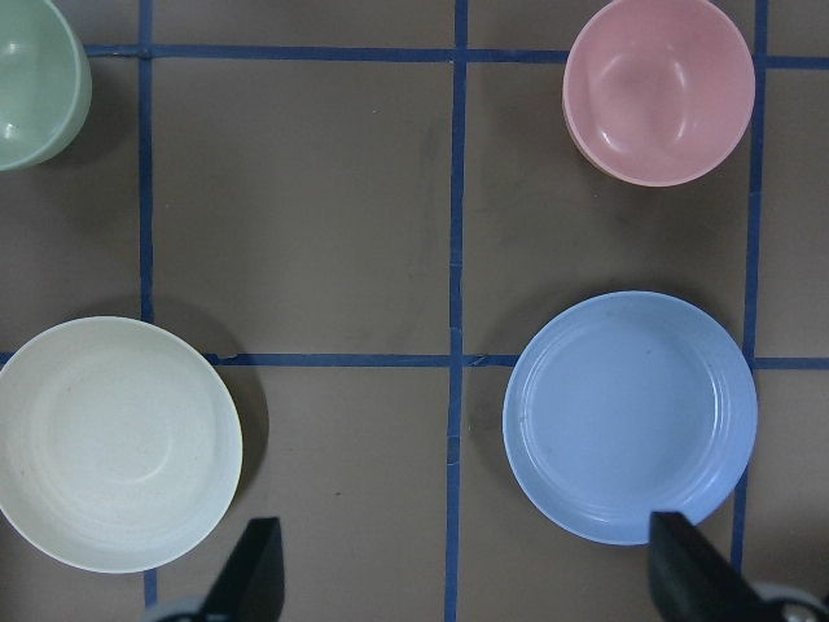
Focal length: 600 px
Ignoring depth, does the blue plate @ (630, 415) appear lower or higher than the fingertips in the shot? higher
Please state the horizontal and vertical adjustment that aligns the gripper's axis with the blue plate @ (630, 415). right by 15.7 centimeters; down by 5.8 centimeters
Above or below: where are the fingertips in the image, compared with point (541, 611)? above
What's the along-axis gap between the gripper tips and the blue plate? 32.1 centimeters
